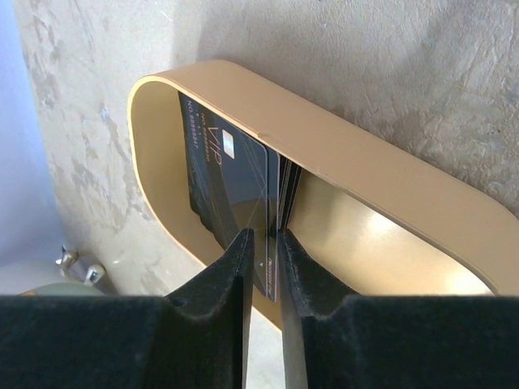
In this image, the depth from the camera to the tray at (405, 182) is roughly 114 millimeters.
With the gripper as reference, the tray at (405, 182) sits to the right.
